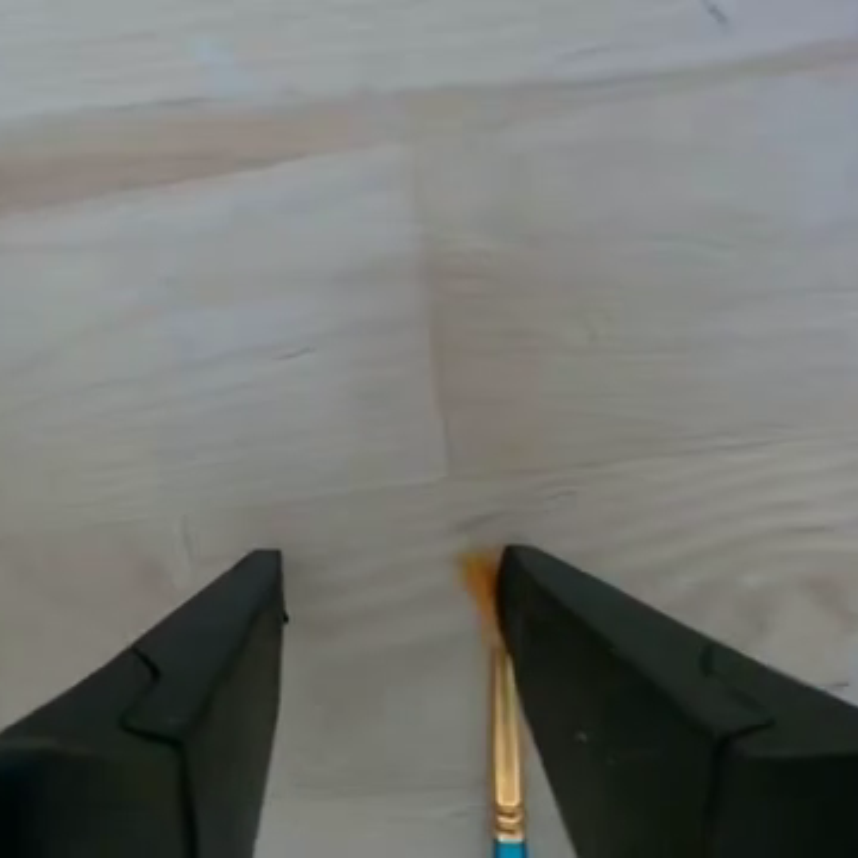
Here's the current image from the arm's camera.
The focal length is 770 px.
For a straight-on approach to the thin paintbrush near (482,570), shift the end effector 1.4cm right and 0.1cm down.
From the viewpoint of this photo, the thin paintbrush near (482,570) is 11.1cm away.
